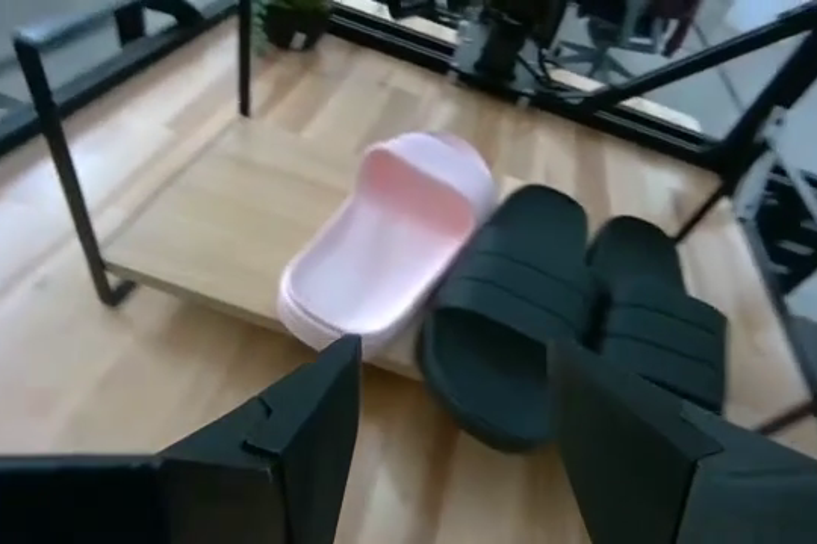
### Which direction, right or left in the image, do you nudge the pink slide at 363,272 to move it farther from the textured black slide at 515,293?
left

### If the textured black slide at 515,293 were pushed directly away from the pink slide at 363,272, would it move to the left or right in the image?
right

